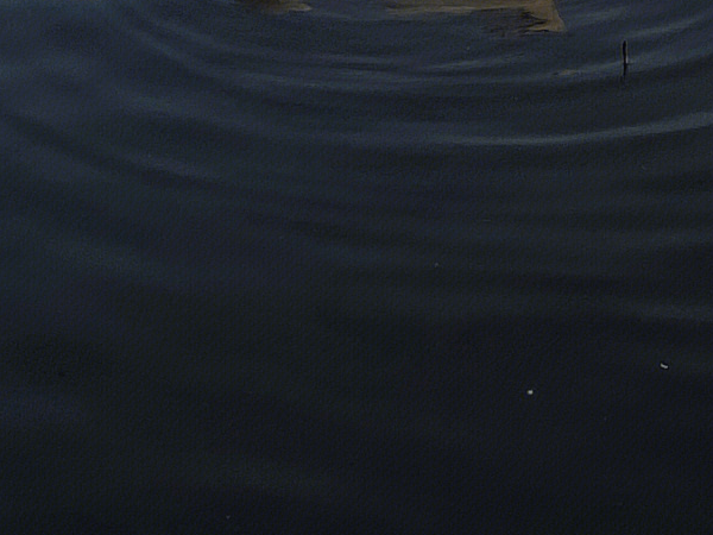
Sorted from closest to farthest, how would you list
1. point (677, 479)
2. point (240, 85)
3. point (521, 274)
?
point (677, 479) < point (521, 274) < point (240, 85)

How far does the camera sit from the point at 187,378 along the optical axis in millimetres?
5241

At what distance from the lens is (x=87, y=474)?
4.88 m

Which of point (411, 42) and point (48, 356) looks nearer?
point (48, 356)

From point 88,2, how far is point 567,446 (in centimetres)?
377

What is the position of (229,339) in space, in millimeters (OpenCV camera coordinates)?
(-414, 235, 5394)

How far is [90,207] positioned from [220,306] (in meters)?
0.84

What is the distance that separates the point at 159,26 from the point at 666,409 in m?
3.41

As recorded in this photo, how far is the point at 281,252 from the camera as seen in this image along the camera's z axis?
18.9ft

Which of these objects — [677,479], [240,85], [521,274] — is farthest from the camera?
[240,85]

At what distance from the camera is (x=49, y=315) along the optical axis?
18.2 feet

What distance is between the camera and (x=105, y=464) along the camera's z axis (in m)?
4.92

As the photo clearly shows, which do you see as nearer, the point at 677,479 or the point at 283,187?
the point at 677,479

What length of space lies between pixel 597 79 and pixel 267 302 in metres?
1.96

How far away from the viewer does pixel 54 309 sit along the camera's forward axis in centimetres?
559

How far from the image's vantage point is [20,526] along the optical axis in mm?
4725

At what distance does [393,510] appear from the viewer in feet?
15.3

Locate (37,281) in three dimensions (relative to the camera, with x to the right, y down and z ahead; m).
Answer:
(-1.11, 0.05, 5.75)

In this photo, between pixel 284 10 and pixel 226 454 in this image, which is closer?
pixel 226 454

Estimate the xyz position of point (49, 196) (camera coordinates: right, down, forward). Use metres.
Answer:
(-1.15, -0.27, 6.19)

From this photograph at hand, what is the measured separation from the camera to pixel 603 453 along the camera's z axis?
4.81 metres

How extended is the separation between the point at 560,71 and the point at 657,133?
0.67 m

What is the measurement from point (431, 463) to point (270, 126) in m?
2.09
